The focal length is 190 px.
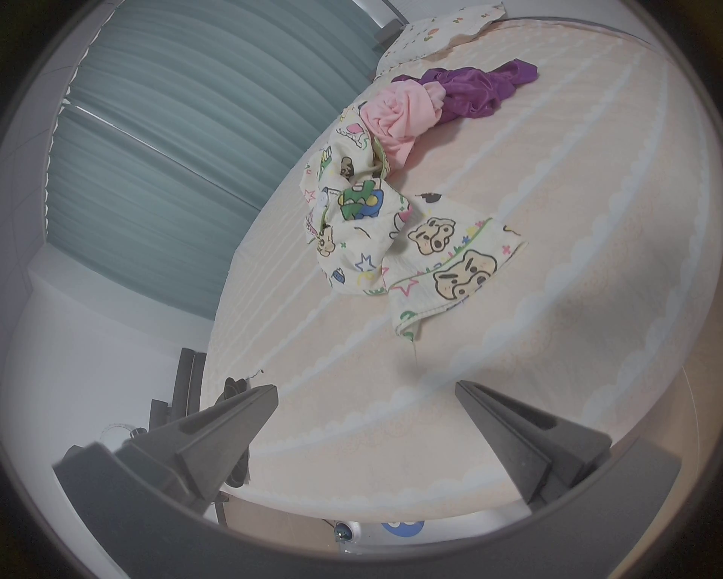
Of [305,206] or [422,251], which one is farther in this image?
[305,206]

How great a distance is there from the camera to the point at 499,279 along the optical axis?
0.126m

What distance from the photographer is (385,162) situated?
216 mm

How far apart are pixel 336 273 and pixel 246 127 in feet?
5.203

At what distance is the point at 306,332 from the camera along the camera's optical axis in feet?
0.875

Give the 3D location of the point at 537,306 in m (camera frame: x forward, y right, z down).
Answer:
(0.101, 0.116, 0.011)

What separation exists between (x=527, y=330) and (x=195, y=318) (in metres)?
2.871

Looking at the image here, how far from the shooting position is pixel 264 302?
430mm

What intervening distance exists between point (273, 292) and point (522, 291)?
42.6cm

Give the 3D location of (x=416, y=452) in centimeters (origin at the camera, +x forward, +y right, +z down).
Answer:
(11.6, 4.1, 12.0)

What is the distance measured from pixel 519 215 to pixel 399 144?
0.587 feet

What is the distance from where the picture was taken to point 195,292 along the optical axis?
1812mm

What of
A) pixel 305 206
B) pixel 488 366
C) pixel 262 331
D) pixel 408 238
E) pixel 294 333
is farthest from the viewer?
pixel 305 206

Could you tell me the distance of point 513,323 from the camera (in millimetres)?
109

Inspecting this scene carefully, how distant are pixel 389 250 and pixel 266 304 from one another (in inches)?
13.08

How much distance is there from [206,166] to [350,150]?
163.0cm

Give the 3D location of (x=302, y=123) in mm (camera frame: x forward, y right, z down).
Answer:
(1110, -422, -1200)

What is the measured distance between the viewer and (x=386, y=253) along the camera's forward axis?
197 mm

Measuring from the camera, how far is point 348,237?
18.7cm

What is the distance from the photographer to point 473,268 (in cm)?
14.2

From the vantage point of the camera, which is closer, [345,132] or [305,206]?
[345,132]

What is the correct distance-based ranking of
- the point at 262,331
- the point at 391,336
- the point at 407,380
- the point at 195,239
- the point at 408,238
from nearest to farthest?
the point at 407,380 < the point at 391,336 < the point at 408,238 < the point at 262,331 < the point at 195,239

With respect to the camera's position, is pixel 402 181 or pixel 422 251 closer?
pixel 422 251
